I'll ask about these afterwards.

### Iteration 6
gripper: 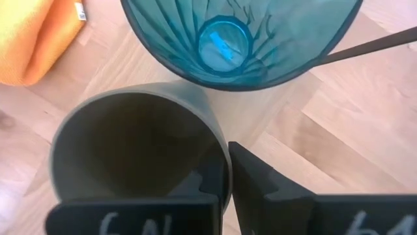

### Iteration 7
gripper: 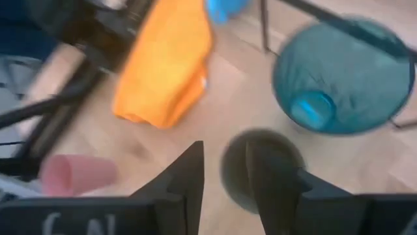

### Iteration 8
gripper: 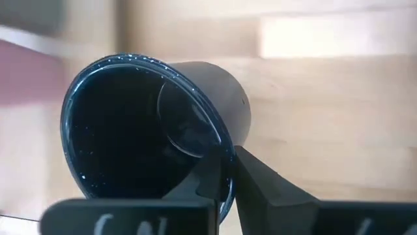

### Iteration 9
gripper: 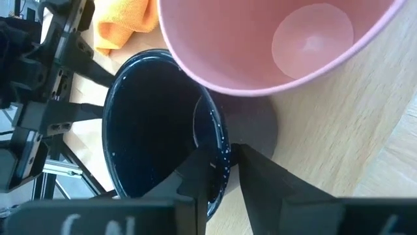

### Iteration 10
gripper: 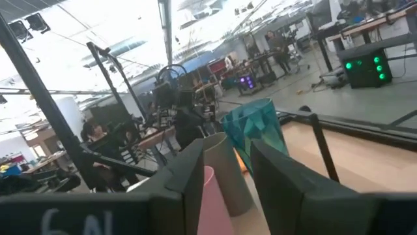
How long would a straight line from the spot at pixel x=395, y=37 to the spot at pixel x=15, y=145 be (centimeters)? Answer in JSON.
{"answer_cm": 586.5}
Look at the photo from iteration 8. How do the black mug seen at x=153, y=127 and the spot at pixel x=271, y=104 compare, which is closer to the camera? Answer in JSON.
{"answer": "black mug seen at x=153, y=127"}
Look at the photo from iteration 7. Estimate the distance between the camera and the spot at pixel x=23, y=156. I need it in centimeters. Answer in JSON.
{"answer_cm": 50.8}
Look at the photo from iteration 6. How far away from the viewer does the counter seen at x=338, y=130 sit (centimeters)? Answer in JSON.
{"answer_cm": 28.3}
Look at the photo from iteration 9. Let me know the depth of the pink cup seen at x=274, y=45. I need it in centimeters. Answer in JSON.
{"answer_cm": 16.9}
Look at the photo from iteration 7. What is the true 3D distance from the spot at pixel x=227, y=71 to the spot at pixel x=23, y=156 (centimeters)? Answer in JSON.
{"answer_cm": 52.5}
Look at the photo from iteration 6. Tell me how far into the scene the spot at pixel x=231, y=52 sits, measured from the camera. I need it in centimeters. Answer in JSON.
{"answer_cm": 23.2}
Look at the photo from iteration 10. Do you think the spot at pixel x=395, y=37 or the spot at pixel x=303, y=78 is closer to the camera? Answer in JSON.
{"answer": "spot at pixel x=395, y=37"}
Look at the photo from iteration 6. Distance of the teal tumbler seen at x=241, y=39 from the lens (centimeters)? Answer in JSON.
{"answer_cm": 22.8}
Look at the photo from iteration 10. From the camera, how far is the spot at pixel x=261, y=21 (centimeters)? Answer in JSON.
{"answer_cm": 458.8}
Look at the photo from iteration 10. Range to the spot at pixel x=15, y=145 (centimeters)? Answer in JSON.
{"answer_cm": 355.3}
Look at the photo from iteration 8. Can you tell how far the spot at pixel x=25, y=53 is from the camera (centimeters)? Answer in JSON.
{"answer_cm": 26.9}
